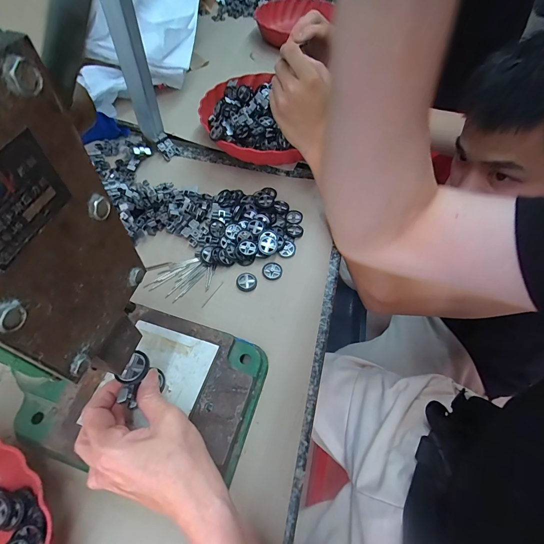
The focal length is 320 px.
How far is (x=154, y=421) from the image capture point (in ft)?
0.824

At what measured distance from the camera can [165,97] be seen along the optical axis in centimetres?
68.0

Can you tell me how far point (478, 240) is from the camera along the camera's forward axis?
9.07 inches

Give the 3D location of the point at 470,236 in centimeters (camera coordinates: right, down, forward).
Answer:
(14.4, -2.6, 23.1)

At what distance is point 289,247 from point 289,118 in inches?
7.00

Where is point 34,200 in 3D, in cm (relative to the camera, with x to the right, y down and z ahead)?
(-8.6, -2.6, 11.5)

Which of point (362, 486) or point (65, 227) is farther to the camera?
point (362, 486)

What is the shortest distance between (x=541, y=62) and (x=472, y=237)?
11.05 inches

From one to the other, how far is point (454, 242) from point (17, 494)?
42.9cm

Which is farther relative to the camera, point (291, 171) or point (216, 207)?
point (291, 171)

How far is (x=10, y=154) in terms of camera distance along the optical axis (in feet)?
0.336

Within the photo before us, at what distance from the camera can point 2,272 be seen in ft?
0.360

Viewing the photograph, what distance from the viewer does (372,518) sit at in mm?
372

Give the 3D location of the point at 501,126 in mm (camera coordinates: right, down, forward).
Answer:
(263, -167, 365)

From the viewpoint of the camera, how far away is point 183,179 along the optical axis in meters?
0.562

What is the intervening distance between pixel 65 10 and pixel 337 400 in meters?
0.551

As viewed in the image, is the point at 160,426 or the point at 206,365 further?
the point at 206,365

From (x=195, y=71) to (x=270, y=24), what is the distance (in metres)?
0.314

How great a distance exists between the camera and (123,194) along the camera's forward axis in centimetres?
46.6

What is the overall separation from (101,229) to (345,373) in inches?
18.92

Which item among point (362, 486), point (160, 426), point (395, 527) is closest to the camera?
point (160, 426)

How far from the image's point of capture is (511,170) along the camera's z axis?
1.269ft

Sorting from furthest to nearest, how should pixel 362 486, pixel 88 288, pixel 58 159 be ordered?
1. pixel 362 486
2. pixel 88 288
3. pixel 58 159
